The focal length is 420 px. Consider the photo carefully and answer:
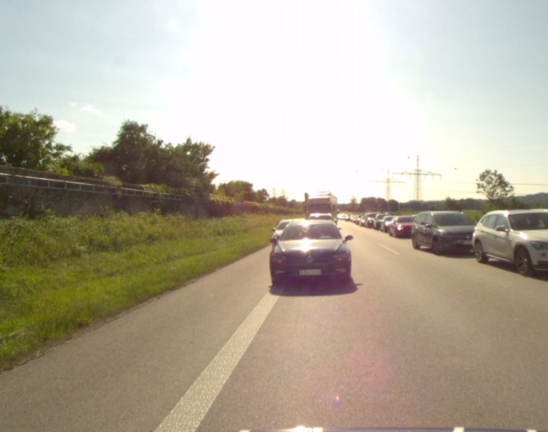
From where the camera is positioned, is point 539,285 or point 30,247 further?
point 30,247

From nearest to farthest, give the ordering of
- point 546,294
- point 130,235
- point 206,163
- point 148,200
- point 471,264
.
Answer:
point 546,294 < point 471,264 < point 130,235 < point 148,200 < point 206,163

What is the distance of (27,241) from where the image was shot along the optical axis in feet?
37.7

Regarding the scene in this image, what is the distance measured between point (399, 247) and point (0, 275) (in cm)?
1565

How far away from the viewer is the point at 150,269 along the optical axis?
14.1 metres

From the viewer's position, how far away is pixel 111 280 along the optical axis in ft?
39.2

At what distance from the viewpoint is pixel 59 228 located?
13.1 metres

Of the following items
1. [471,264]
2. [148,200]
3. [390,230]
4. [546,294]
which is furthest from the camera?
[390,230]

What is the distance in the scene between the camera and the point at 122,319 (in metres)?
7.60

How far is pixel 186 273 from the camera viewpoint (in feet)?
40.0

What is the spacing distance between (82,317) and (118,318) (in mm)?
586

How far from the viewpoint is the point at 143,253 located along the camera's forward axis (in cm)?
1563

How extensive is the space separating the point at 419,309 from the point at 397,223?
20707 mm

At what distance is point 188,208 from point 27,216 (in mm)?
14142

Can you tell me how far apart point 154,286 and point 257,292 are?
284cm

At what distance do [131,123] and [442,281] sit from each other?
1991 centimetres

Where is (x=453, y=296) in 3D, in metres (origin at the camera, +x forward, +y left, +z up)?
(7.85, -3.59, -1.58)

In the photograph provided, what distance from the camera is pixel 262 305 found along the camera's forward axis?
7.94 metres

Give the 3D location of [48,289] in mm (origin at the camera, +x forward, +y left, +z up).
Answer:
(9813, 4883, -1631)

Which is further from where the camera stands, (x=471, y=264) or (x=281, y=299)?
(x=471, y=264)

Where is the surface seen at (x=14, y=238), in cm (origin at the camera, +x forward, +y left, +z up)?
(1125, 638, -56)

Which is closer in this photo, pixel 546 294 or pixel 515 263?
pixel 546 294

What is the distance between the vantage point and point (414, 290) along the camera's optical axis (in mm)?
8590
